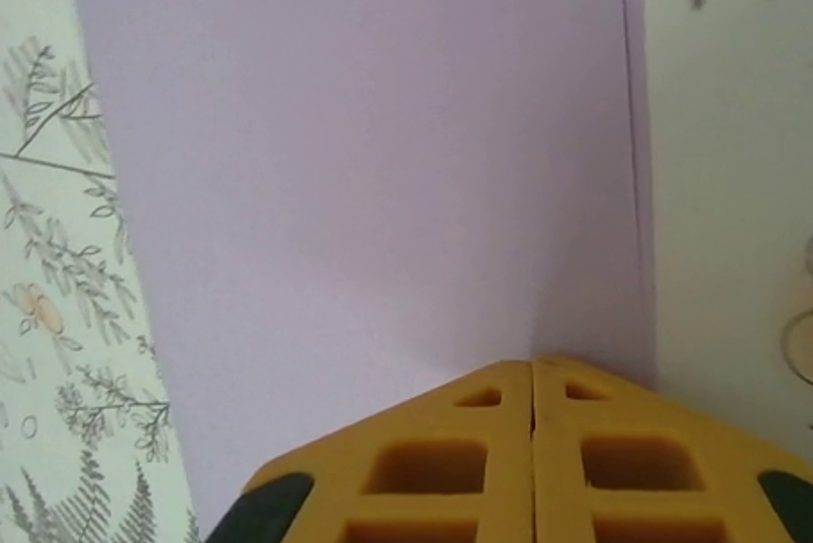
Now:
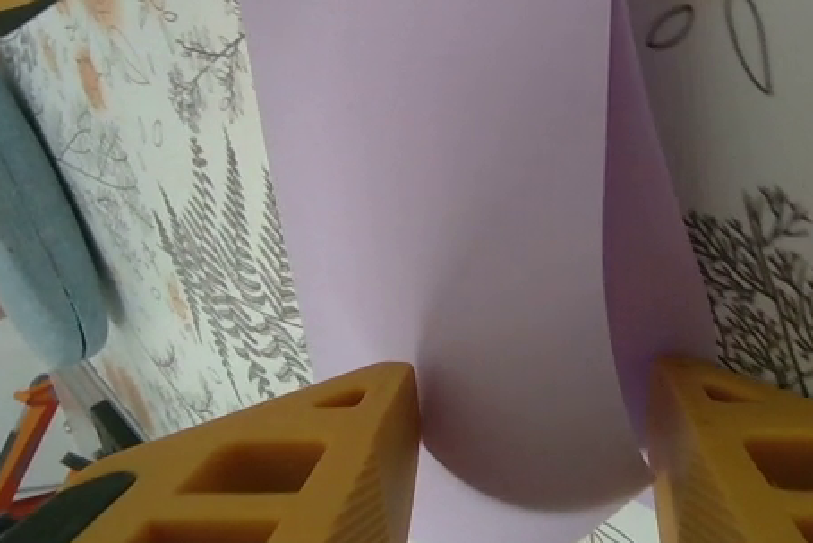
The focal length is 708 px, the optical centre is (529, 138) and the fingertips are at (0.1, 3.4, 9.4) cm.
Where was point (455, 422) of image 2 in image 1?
out of view
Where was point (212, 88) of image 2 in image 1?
[124, 425]
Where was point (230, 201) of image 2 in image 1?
[133, 520]
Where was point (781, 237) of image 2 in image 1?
out of view
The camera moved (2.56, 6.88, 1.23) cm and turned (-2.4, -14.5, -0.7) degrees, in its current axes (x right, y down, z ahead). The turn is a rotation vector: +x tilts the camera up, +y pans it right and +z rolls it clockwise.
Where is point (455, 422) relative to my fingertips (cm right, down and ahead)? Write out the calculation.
Match in image 1: out of view, so can't triangulate
Depth ≈ 11.7 cm
Right of the camera = (x - centre x) × depth / focal length = (455 - 529) × 11.7 / 708 = -1.2 cm
Down from the camera = (y - centre y) × depth / focal length = (422 - 138) × 11.7 / 708 = 4.7 cm
Offset = (right, down, depth) - fingertips = (-1.2, 4.7, 11.7) - (0.1, 3.4, 9.4) = (-1.3, 1.3, 2.3) cm
If I closed now, would that point be between the fingertips? no
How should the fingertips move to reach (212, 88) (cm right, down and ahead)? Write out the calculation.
Match in image 1: (124, 425)
Lens distortion: small
Without the rotation = (124, 425) rotated by (2.4, 14.5, 0.7) degrees = (337, 361)
Parallax in y = 361 - 88 = 273 px
Pixels from centre = 361 - 138 = 223 px
Depth = (focal length × move down - pixels from centre × move ahead) / parallax = (708 × 6.88 - 223 × 1.23) / 273 = (4871.04 - 274.29) / 273 = 4596.75 / 273 = 16.8 cm
Right of the camera = (x - centre x) × depth / focal length = (212 - 529) × 16.8 / 708 = -7.5 cm
Down from the camera = (y - centre y) × depth / focal length = (88 - 138) × 16.8 / 708 = -1.2 cm
Offset = (right, down, depth) - fingertips = (-7.5, -1.2, 16.8) - (0.1, 3.4, 9.4) = (-7.6, -4.6, 7.4) cm
If I closed now, would that point be between the fingertips? no
